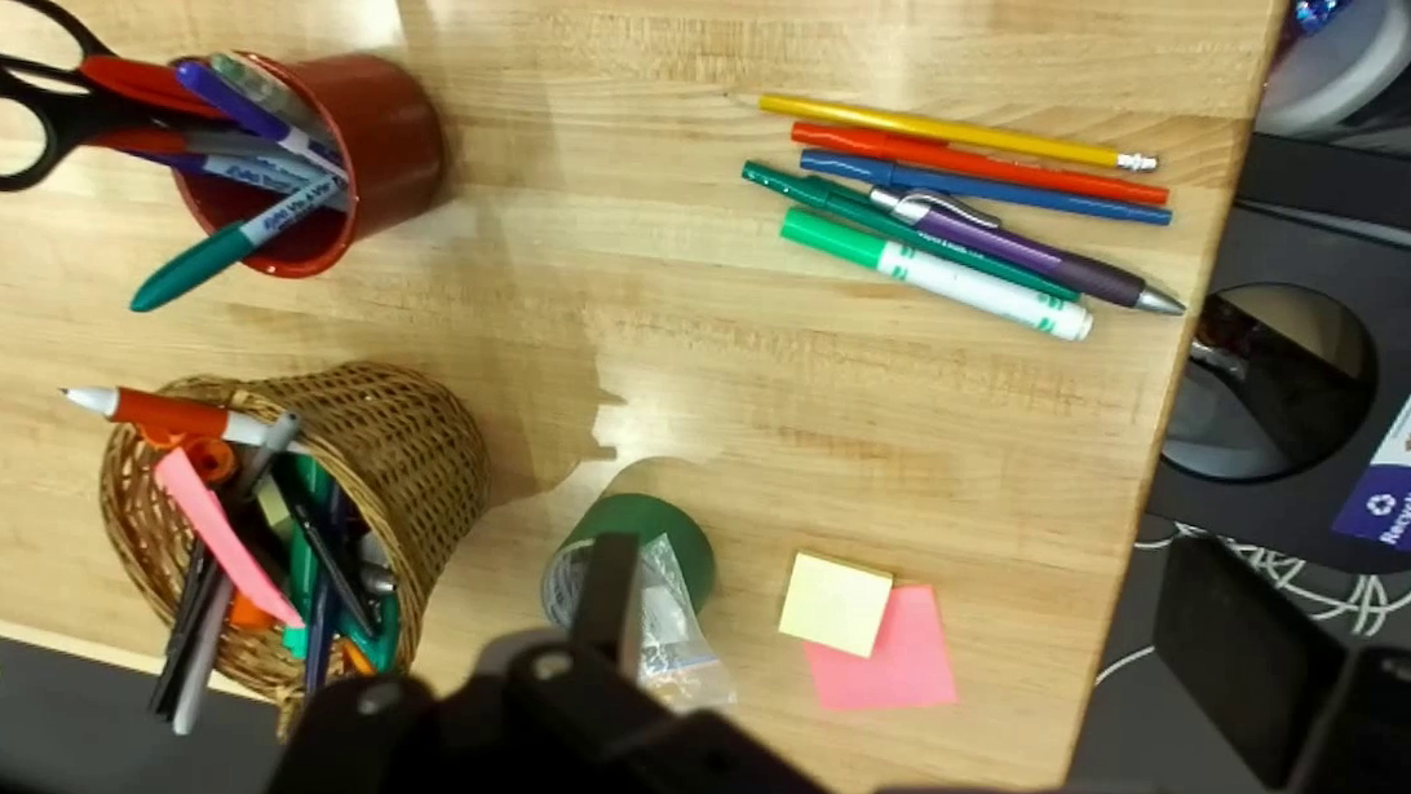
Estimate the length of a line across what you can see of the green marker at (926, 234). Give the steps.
True size ≈ 15.2 cm
Edge pixels: (744, 164), (1078, 294)
Apparent size = √((1078 - 744)² + (294 - 164)²) = 358 px
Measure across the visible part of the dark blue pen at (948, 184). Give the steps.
True size ≈ 15.1 cm
Edge pixels: (800, 159), (1169, 222)
Apparent size = √((1169 - 800)² + (222 - 159)²) = 374 px
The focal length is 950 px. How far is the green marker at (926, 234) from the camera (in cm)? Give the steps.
Depth = focal length × true size / apparent size = 950 × 15.2 / 358 = 40.3 cm
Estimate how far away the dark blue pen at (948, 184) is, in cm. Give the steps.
Depth = focal length × true size / apparent size = 950 × 15.1 / 374 = 38.4 cm
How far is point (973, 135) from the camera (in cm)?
38.0
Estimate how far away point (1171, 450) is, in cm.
104.6
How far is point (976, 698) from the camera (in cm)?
51.0
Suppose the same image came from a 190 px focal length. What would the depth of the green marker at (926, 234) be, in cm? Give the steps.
Depth = focal length × true size / apparent size = 190 × 15.2 / 358 = 8.1 cm
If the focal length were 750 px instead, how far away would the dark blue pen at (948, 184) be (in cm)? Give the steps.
Depth = focal length × true size / apparent size = 750 × 15.1 / 374 = 30.3 cm
